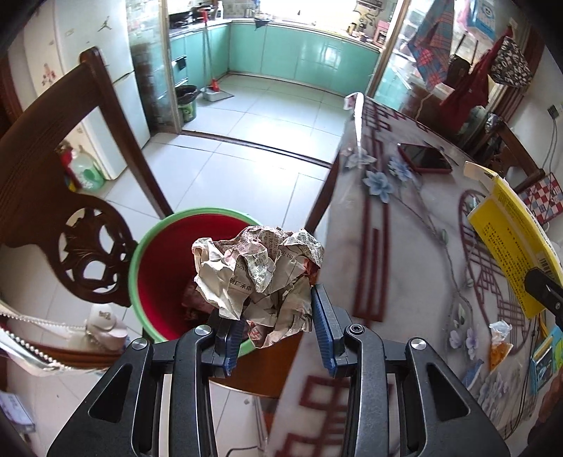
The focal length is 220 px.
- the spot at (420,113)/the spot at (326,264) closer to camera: spot at (326,264)
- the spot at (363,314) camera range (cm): 21
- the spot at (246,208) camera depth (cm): 116
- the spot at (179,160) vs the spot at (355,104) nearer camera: spot at (355,104)
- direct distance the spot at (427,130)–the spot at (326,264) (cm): 58
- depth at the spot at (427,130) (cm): 49
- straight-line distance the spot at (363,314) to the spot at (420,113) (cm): 116
